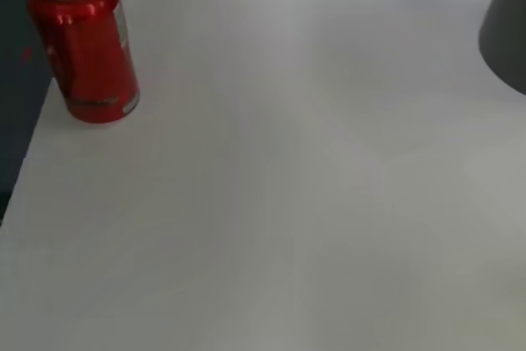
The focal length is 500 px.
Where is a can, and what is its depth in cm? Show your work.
Location: (84, 38)
Endpoints: (47, 52), (126, 20)
Size in the image = √((126 - 47)² + (52 - 20)²) = 85 px
Actual size ≈ 6.5 cm
Distance from the camera = focal length × actual size / size in the image = 500 × 6.5 / 85 = 38.2 cm
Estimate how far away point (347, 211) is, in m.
0.42
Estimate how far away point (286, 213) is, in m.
0.41
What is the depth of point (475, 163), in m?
0.46
